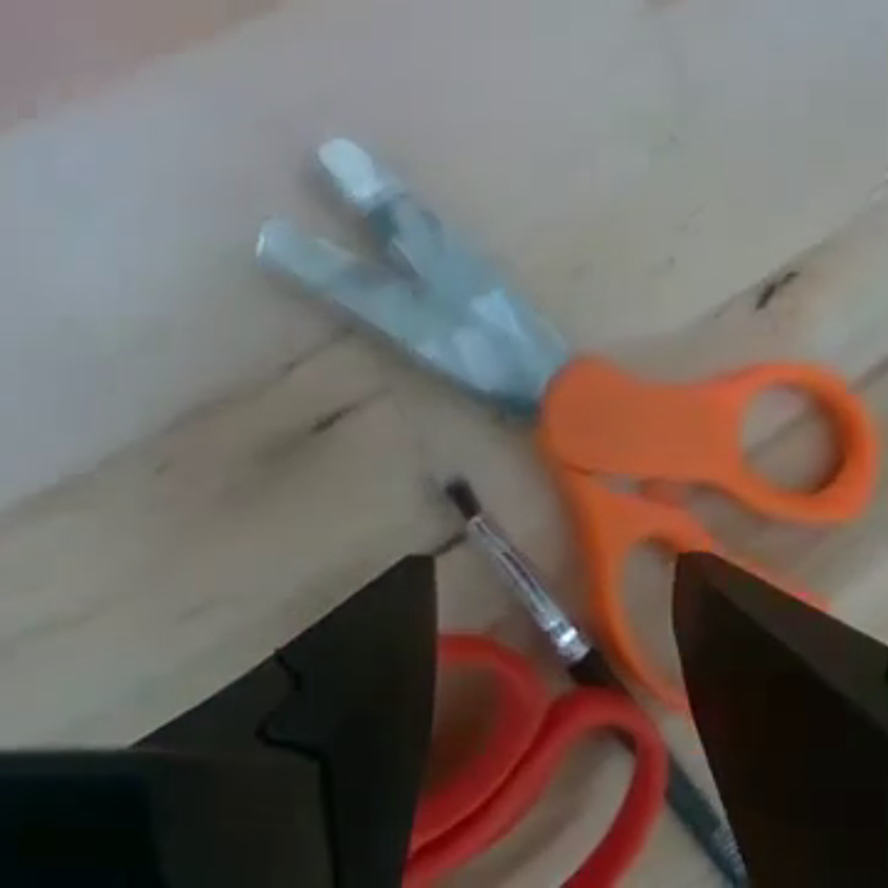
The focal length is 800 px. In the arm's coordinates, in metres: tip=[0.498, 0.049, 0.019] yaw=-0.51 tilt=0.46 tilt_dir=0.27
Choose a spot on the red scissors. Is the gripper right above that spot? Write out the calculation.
Red scissors: pixel (529, 758)
Where the gripper would land: (518, 567)
Error right in the image ≈ -0.001 m
Error up in the image ≈ -0.028 m
Image right, in the arm's axes = (cos(yaw), sin(yaw)) = (cos(-0.51), sin(-0.51)) = (0.873, -0.488)
Image up, in the arm's axes = (-sin(yaw), cos(yaw)) = (0.488, 0.873)
Move = error right · image right + error up · image up = -0.001 · (0.873, -0.488) + (-0.028) · (0.488, 0.873) = (-0.015, -0.024) m
Goal = tip + move = (0.498, 0.049) + (-0.015, -0.024) = (0.483, 0.025) m
Length of the move = √((-0.015)² + (-0.024)²) = 0.028 m
Lined up (within 0.02 m)? 0.028 ≥ 0.02, so no
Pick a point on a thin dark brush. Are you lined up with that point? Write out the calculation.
Thin dark brush: pixel (521, 580)
Where the gripper would land: (518, 567)
Error right in the image ≈ 0.001 m
Error up in the image ≈ -0.002 m
Image right, in the arm's axes = (cos(yaw), sin(yaw)) = (cos(-0.51), sin(-0.51)) = (0.873, -0.488)
Image up, in the arm's axes = (-sin(yaw), cos(yaw)) = (0.488, 0.873)
Move = error right · image right + error up · image up = 0.001 · (0.873, -0.488) + (-0.002) · (0.488, 0.873) = (0.000, -0.002) m
Goal = tip + move = (0.498, 0.049) + (0.000, -0.002) = (0.498, 0.047) m
Length of the move = √(0.000² + (-0.002)²) = 0.002 m
Lined up (within 0.02 m)? 0.002 < 0.02, so yes
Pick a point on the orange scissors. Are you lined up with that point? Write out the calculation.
Orange scissors: pixel (682, 462)
Where the gripper would land: (518, 567)
Error right in the image ≈ 0.029 m
Error up in the image ≈ 0.016 m
Image right, in the arm's axes = (cos(yaw), sin(yaw)) = (cos(-0.51), sin(-0.51)) = (0.873, -0.488)
Image up, in the arm's axes = (-sin(yaw), cos(yaw)) = (0.488, 0.873)
Move = error right · image right + error up · image up = 0.029 · (0.873, -0.488) + 0.016 · (0.488, 0.873) = (0.033, 0.000) m
Goal = tip + move = (0.498, 0.049) + (0.033, 0.000) = (0.531, 0.049) m
Length of the move = √(0.033² + 0.000²) = 0.033 m
Lined up (within 0.02 m)? 0.033 ≥ 0.02, so no
